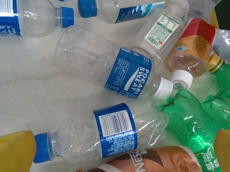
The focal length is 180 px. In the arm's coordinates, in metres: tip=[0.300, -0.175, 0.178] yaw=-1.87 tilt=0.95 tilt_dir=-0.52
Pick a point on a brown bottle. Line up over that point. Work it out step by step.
Brown bottle: pixel (144, 170)
Spot straight below the gripper: (92, 151)
Offset right in the image ≈ 0.054 m
Offset up in the image ≈ -0.018 m
Image right, in the arm's axes = (cos(yaw), sin(yaw)) = (cos(-1.87), sin(-1.87)) = (-0.295, -0.956)
Image up, in the arm's axes = (-sin(yaw), cos(yaw)) = (0.956, -0.295)
Move = offset right · image right + offset up · image up = 0.054 · (-0.295, -0.956) + (-0.018) · (0.956, -0.295) = (-0.033, -0.046) m
Target = tip + move = (0.300, -0.175) + (-0.033, -0.046) = (0.267, -0.221) m
Distance to move = √((-0.033)² + (-0.046)²) = 0.057 m
Already lined up (within 0.02 m)? 0.057 ≥ 0.02, so no
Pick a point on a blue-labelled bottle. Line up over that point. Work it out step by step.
Blue-labelled bottle: pixel (130, 74)
Spot straight below the gripper: (92, 151)
Offset right in the image ≈ 0.037 m
Offset up in the image ≈ 0.087 m
Image right, in the arm's axes = (cos(yaw), sin(yaw)) = (cos(-1.87), sin(-1.87)) = (-0.295, -0.956)
Image up, in the arm's axes = (-sin(yaw), cos(yaw)) = (0.956, -0.295)
Move = offset right · image right + offset up · image up = 0.037 · (-0.295, -0.956) + 0.087 · (0.956, -0.295) = (0.072, -0.061) m
Target = tip + move = (0.300, -0.175) + (0.072, -0.061) = (0.372, -0.236) m
Distance to move = √(0.072² + (-0.061)²) = 0.094 m
Already lined up (within 0.02 m)? 0.094 ≥ 0.02, so no
